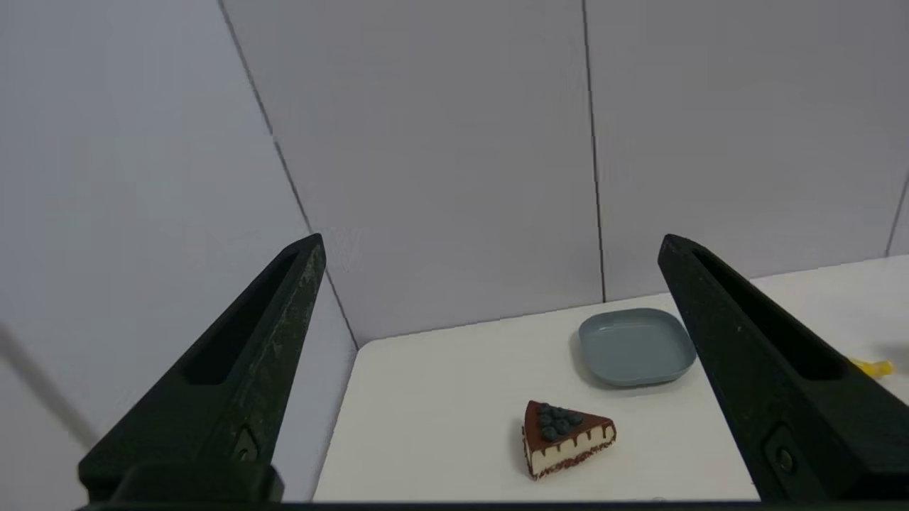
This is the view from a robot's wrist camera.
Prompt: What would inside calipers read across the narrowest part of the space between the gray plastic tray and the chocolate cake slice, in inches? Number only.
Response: 3.5

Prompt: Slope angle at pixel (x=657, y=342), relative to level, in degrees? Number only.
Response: 8

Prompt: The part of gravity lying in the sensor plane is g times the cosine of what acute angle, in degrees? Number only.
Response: 27

